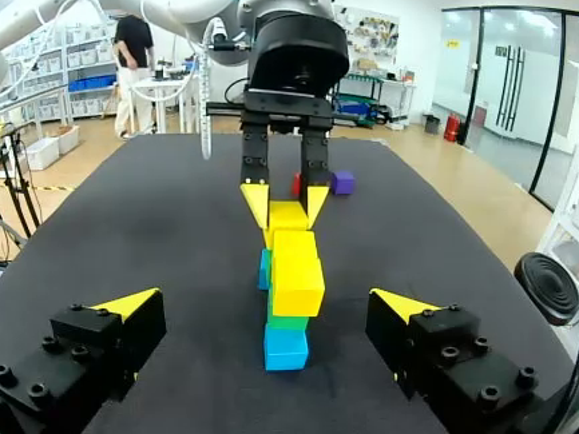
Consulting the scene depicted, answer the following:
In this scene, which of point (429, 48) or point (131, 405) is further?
point (429, 48)

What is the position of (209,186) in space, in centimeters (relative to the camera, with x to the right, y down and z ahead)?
(-13.1, -5.0, 45.0)

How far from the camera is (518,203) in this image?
2285 millimetres

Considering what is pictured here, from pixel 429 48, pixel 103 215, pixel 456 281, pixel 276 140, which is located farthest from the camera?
pixel 429 48

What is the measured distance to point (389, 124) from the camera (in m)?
4.13

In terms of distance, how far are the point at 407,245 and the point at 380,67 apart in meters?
4.72

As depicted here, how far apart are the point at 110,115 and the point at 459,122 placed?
565.4 cm

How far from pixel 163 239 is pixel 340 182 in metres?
0.28

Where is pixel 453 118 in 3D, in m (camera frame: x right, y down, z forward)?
(2.702, -1.546, 3.838)

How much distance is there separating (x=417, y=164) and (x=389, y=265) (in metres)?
2.87

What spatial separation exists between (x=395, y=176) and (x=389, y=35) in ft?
15.12

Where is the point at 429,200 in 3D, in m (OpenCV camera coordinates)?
(0.259, -0.026, 0.475)

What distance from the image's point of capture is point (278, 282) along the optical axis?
171 millimetres

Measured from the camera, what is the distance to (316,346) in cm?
22.6

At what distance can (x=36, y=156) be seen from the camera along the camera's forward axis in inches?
75.01

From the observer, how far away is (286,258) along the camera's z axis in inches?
7.52

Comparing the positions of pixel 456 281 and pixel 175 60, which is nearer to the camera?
pixel 456 281

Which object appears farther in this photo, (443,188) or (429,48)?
(429,48)

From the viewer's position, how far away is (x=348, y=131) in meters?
3.71

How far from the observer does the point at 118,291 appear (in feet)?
0.80

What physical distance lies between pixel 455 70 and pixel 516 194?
253.3 cm

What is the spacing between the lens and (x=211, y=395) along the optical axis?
0.18 metres

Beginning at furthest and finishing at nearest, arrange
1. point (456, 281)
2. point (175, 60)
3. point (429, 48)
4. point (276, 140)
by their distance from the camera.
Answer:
point (429, 48)
point (175, 60)
point (276, 140)
point (456, 281)
